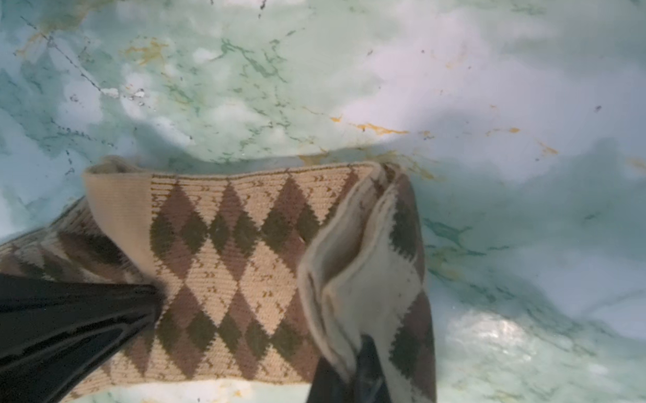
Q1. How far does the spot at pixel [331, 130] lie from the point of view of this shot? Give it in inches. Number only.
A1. 5.2

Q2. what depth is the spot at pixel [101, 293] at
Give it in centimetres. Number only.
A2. 14.5

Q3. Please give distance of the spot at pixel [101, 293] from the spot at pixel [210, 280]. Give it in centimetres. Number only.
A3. 4.0

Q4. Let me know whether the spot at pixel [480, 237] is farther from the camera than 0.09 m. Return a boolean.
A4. true

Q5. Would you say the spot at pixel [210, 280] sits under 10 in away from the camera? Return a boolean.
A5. true

